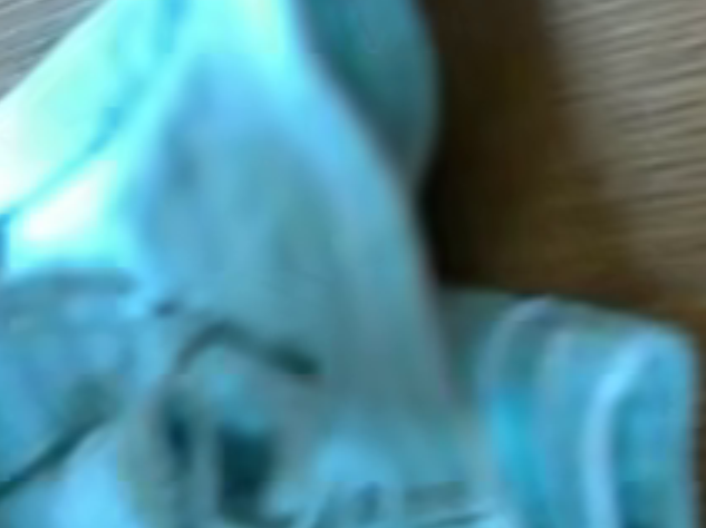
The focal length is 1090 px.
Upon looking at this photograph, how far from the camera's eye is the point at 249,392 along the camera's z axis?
160 millimetres

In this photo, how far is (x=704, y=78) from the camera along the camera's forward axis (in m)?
0.14

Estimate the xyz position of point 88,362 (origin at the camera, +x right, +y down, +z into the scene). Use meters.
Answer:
(-0.037, 0.014, 0.165)

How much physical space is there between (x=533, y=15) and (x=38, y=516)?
0.10 meters

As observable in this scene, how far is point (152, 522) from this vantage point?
0.16 meters

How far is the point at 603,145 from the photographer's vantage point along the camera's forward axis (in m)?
0.15

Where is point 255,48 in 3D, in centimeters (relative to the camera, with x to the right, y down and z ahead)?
(-1.2, -2.9, 14.8)

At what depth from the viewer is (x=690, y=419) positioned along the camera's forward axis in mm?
151

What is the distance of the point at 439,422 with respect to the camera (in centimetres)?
14.9

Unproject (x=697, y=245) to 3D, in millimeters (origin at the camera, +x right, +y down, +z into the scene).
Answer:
(48, -3, 147)

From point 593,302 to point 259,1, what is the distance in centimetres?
6.3

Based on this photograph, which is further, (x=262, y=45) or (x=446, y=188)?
(x=446, y=188)

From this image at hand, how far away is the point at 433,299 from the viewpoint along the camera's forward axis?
149mm

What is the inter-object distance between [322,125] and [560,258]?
0.134 feet

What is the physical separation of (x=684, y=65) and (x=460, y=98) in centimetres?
3.6

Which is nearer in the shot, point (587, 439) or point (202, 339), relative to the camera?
point (587, 439)

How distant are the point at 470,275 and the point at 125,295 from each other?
5.1 centimetres

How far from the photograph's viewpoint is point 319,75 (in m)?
0.15

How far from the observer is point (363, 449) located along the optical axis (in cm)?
15.5

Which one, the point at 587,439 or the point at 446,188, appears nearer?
the point at 587,439

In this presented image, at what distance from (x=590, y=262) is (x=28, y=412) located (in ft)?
0.27
